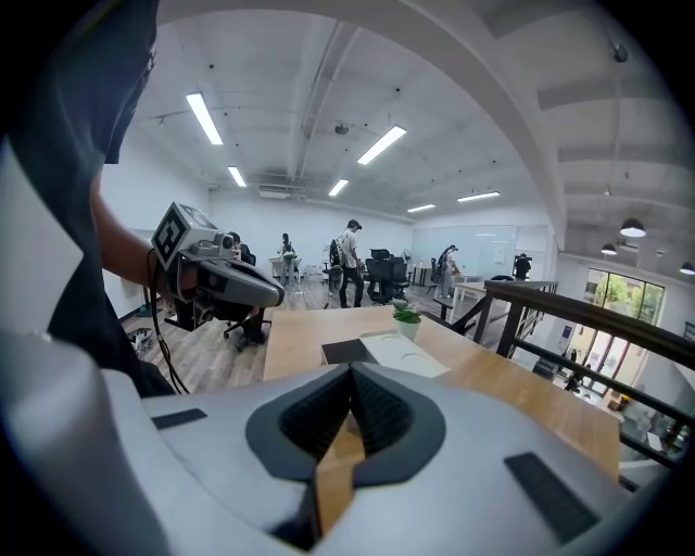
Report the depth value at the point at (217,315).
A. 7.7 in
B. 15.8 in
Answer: A
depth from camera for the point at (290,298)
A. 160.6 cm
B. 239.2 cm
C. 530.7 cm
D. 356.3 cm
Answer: D
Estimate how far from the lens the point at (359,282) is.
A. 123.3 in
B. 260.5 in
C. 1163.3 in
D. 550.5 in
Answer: A
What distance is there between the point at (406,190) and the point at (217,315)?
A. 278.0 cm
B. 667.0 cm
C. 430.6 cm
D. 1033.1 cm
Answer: B
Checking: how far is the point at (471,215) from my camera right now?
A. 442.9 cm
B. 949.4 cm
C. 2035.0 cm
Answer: A
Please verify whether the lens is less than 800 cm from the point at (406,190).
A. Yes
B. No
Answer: A
